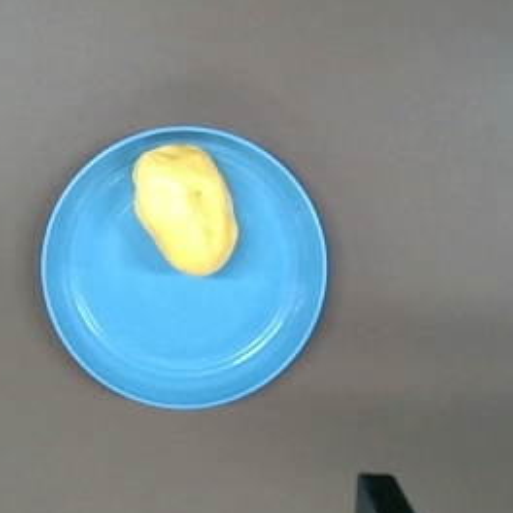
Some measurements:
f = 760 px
**Would it be a mistake to say the plate at (171, 339) is smaller than the potato?
A: no
B: yes**
B

**Suppose two grippers wait at opposite side edges of the image. Which one, left or right, has the shorter reach to the plate at (171, 339)?
A: left
B: right**
A

**Would pulling the plate at (171, 339) to the right bring it closer to the centre of the photo?
A: yes
B: no**
A

**If someone claimed the potato is smaller than the plate at (171, 339), would they be in error?
A: no
B: yes**
A

